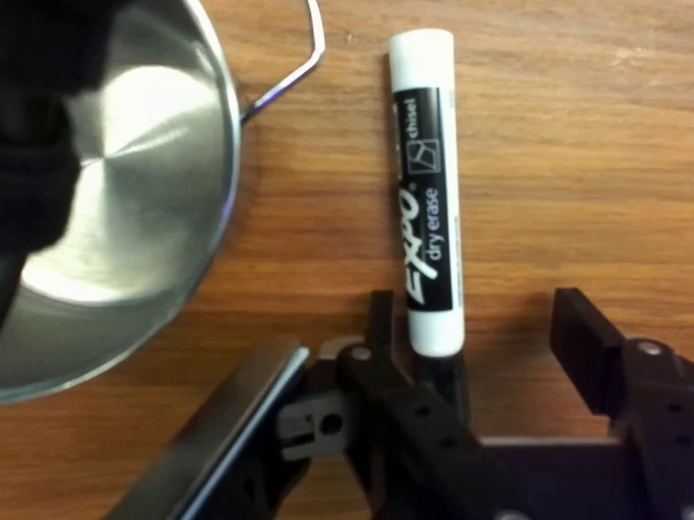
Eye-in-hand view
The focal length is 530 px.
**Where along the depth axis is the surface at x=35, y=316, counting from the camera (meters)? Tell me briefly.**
0.149 m.

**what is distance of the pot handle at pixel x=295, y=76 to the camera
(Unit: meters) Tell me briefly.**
Roughly 0.157 m.

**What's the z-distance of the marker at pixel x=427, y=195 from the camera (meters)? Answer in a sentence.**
It's 0.145 m away.

